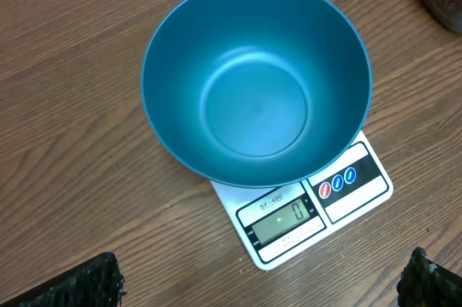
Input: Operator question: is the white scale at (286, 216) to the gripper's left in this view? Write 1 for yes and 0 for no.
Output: 0
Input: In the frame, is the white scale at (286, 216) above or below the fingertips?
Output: above
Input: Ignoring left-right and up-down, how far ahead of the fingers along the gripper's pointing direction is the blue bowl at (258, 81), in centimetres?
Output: 22.6
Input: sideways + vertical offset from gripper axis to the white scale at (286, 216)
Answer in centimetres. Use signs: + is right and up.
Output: [2.0, -9.1]
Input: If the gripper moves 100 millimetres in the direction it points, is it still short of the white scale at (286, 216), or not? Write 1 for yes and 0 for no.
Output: 1
